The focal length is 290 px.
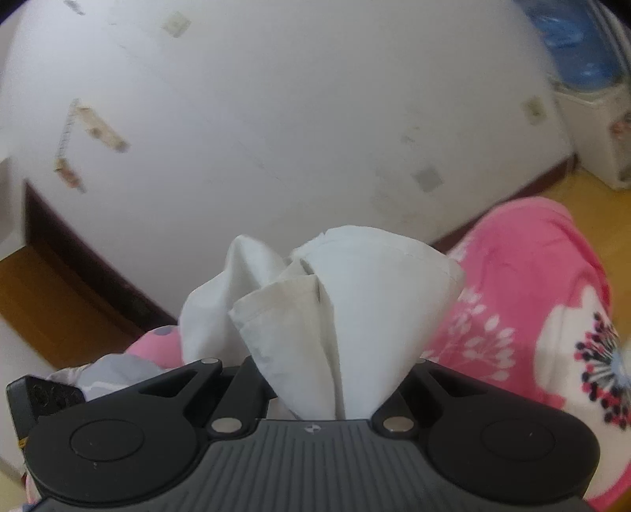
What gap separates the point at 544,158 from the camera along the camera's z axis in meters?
0.823

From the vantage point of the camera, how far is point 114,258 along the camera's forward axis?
4.895 feet

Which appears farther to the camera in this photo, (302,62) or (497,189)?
(497,189)

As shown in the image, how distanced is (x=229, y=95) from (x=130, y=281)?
52.39 inches

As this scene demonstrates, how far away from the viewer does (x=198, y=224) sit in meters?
1.256

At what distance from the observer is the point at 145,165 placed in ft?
3.496

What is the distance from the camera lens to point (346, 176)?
3.452 feet

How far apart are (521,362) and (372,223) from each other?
3.346 feet

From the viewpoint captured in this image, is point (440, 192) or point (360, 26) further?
point (440, 192)

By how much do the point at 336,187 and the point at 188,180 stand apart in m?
0.611

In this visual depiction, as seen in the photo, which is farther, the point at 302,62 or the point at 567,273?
the point at 302,62

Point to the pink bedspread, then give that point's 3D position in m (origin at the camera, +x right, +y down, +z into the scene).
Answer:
[525,299], at (0.202, 0.027, 0.228)

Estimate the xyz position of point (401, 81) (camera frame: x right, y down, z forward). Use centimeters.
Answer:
(28.4, -61.7, 78.3)

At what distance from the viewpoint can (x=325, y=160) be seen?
102.1 centimetres

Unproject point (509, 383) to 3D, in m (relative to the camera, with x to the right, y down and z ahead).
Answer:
(0.157, 0.090, 0.186)

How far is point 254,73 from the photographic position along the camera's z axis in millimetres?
818

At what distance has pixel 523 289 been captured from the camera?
0.236 metres

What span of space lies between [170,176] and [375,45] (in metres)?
0.940

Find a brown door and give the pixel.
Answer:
(47,292)
